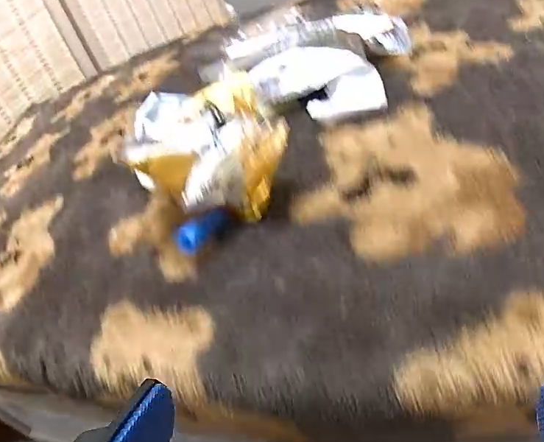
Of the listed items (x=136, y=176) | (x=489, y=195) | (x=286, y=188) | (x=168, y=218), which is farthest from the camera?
(x=136, y=176)

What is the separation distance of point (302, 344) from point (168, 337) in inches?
2.83

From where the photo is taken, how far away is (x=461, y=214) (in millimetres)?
195

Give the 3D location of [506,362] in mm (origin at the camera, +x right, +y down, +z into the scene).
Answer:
(84, 51, 142)

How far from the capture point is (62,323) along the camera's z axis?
0.844 ft

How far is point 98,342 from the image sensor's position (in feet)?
0.760

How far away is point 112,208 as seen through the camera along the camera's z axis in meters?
0.330

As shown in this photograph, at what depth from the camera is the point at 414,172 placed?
0.749 feet

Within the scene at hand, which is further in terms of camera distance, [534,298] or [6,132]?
[6,132]

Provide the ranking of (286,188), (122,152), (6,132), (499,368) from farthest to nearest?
1. (6,132)
2. (122,152)
3. (286,188)
4. (499,368)

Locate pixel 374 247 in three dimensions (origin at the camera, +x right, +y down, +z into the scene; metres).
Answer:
(0.046, 0.012, 0.202)

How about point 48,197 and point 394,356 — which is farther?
point 48,197

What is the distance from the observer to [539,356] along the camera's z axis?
0.137 meters

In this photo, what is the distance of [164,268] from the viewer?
253 mm

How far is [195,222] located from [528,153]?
179mm

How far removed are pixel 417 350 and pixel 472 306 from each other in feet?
0.092

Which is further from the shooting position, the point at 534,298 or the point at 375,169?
the point at 375,169

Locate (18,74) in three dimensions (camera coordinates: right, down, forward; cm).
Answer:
(-52.3, -29.9, 78.3)

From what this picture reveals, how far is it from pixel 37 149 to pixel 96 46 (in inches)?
16.30

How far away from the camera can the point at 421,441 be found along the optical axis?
0.191 metres

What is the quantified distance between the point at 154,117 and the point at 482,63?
9.34 inches

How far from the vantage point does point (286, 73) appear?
1.038 feet

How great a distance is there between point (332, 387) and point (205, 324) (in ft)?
0.230
